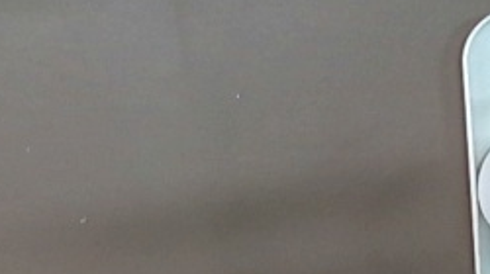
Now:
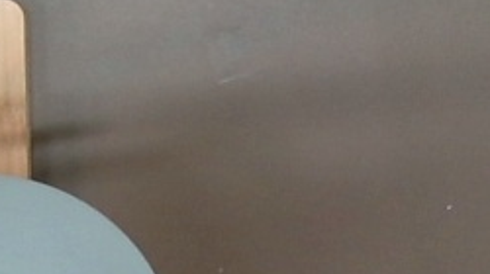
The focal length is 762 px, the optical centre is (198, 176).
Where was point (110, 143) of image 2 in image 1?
out of view
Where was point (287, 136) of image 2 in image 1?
[87, 24]
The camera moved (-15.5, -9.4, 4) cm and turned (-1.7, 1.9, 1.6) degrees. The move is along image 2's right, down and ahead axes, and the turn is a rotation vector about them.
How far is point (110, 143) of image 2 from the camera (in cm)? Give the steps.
Match in image 1: out of view, so can't triangulate
Estimated depth: about 48.2 cm
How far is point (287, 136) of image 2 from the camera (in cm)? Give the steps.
Match in image 1: (87, 24)
Lens distortion: small
With the camera's turn undone = (87, 24) rotated by (1.7, -1.9, -1.6) degrees = (56, 3)
Shift in x = 56 - 287 = -231 px
Pixels from centre = 56 - 198 = -142 px
Depth = (focal length * move right - pixels from centre * move ahead) / shift = (762 * (-15.5) - (-142) * 4) / (-231) = (-11811 - (-568)) / (-231) = -11243 / (-231) = 48.7 cm
